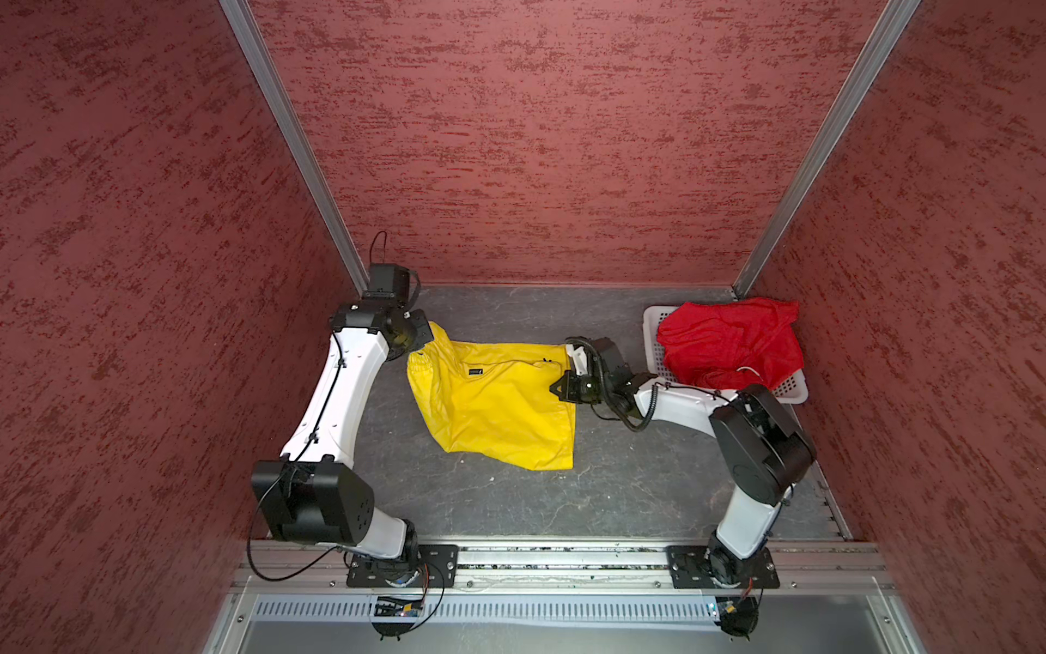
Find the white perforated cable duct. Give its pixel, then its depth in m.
(268, 611), 0.709 m
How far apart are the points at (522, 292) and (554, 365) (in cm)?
31.0
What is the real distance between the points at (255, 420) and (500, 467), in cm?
50.6
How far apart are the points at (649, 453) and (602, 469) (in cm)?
11.8
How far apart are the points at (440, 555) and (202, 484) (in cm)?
42.8
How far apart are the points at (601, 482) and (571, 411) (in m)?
0.18
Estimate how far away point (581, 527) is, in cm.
80.3
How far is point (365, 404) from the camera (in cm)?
51.4
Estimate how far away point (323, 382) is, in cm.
47.9
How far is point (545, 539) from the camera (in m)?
0.80
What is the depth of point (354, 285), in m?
1.23
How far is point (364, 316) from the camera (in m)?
0.54
